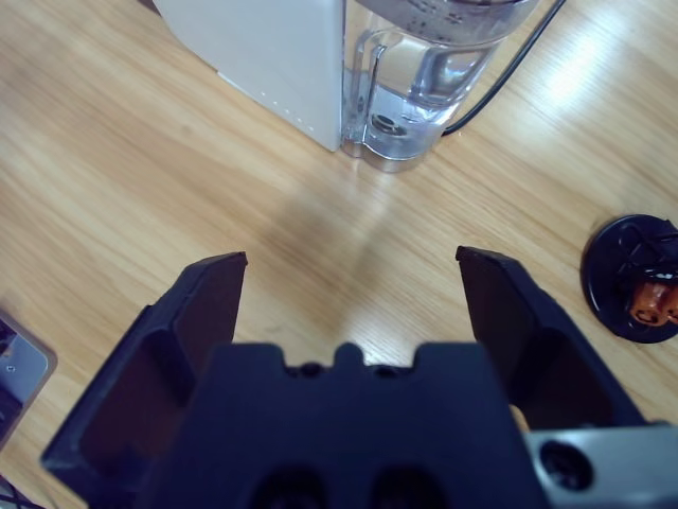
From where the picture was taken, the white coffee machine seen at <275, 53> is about 0.188 m away.
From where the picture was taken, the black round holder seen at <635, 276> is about 0.256 m away.
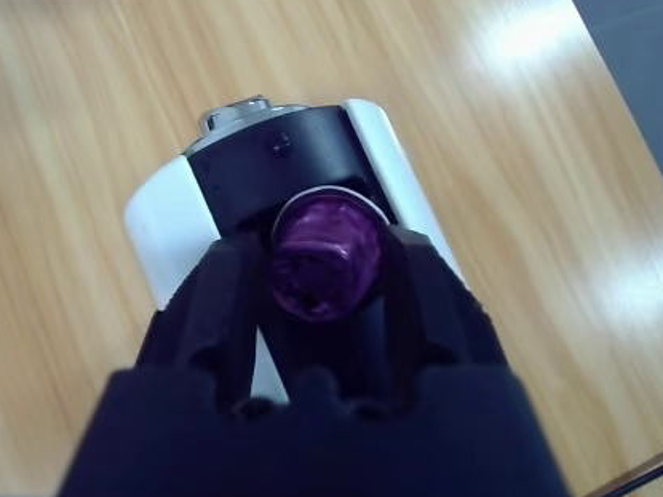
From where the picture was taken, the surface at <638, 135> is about 0.429 m away.
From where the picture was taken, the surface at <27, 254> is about 0.312 m away.
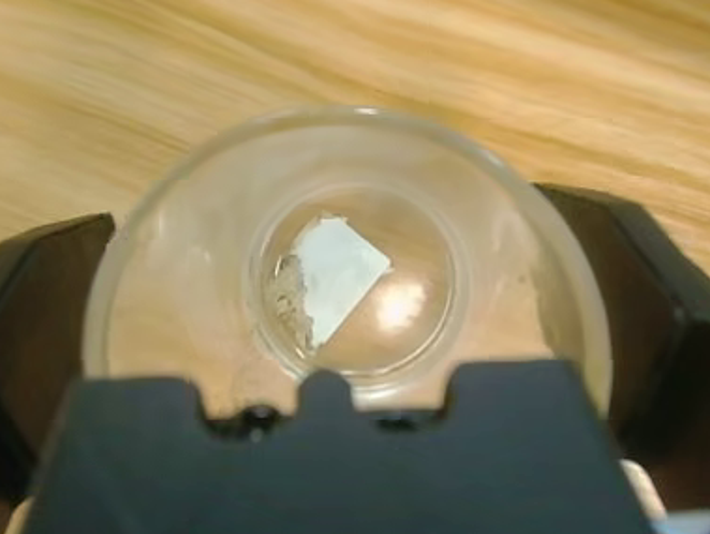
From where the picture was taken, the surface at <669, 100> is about 0.150 m away.
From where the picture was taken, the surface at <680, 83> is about 0.149 m away.
